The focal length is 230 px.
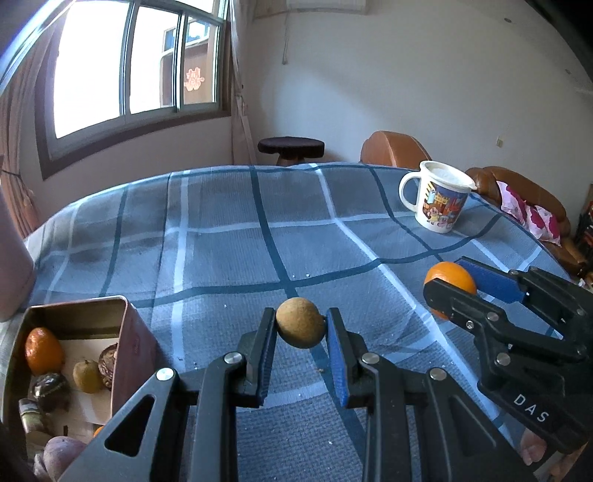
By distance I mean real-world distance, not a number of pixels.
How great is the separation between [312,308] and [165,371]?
0.242ft

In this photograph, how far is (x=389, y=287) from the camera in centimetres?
21.2

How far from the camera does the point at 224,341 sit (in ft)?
0.518

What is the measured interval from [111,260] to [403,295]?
34.0 cm

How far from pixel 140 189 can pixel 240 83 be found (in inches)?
86.07

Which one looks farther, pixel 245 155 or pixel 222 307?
pixel 245 155

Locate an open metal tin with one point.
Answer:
[80, 308]

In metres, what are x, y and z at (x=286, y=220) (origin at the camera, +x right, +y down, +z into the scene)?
(-0.016, -0.047, 0.304)

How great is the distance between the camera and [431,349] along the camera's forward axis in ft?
0.511

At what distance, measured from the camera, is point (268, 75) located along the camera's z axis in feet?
6.087

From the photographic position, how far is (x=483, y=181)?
164.1cm

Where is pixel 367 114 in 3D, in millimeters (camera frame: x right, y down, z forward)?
(701, -1439, 1934)

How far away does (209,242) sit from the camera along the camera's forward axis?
0.250 meters

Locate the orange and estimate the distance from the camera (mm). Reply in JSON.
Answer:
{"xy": [450, 277], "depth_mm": 118}

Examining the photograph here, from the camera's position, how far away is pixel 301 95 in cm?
194.8

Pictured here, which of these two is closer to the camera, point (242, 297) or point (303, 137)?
point (242, 297)

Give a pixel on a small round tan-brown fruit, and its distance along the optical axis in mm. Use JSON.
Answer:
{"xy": [300, 322], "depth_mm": 105}

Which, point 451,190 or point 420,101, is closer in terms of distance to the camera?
point 451,190

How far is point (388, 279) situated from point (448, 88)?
102.61 inches

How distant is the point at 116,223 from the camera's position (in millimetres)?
242

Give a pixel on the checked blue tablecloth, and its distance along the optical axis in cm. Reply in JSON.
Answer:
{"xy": [230, 237], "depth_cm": 26.2}
